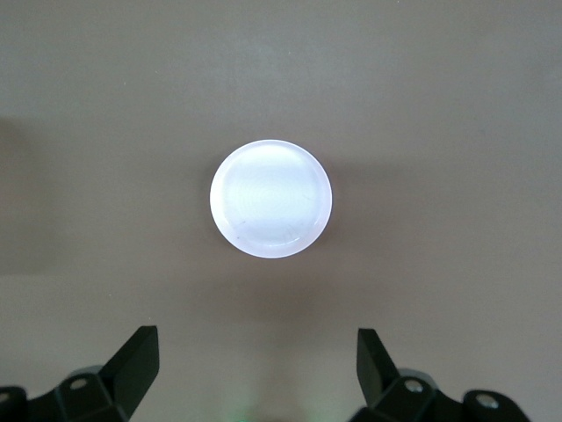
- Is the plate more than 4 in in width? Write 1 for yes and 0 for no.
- 1
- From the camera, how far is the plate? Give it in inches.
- about 21 in
